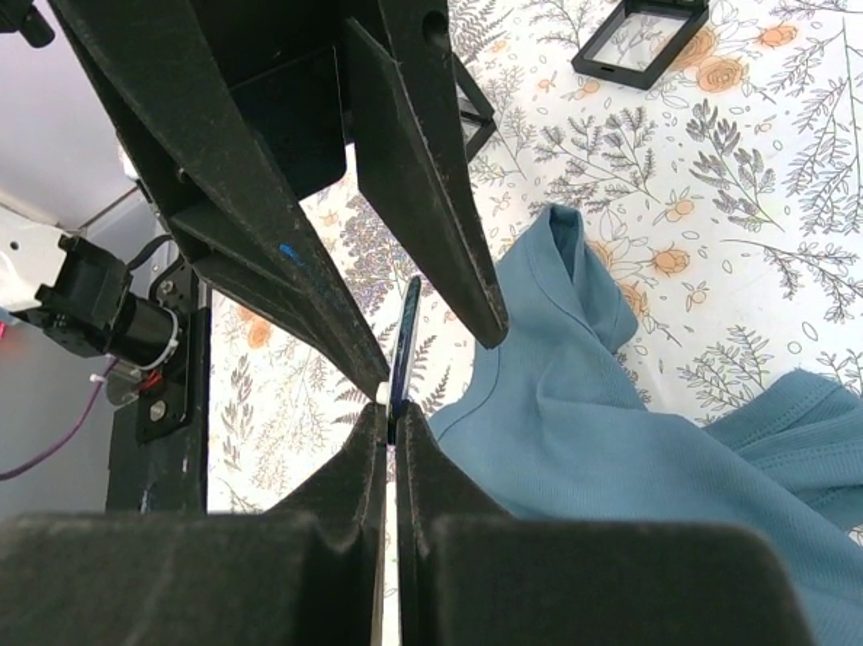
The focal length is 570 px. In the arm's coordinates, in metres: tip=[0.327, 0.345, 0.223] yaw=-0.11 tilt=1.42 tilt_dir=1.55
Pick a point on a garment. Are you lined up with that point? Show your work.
Garment: pixel (551, 428)
Going straight down, the gripper lands at: (393, 415)
Offset right in the picture ≈ -0.004 m
Offset up in the picture ≈ 0.056 m, ignoring height (the point only appears below the landing spot because of the viewpoint)
Picture right, in the arm's axes = (cos(yaw), sin(yaw)) = (cos(-0.11), sin(-0.11)) = (0.994, -0.110)
Picture up, in the arm's axes = (-sin(yaw), cos(yaw)) = (0.110, 0.994)
Move = offset right × picture right + offset up × picture up = -0.004 × (0.994, -0.110) + 0.056 × (0.110, 0.994) = (0.002, 0.056) m
New position = tip + move = (0.327, 0.345) + (0.002, 0.056) = (0.329, 0.401) m
Distance to move = √(0.002² + 0.056²) = 0.056 m
Lined up (within 0.02 m)? 0.056 ≥ 0.02, so no
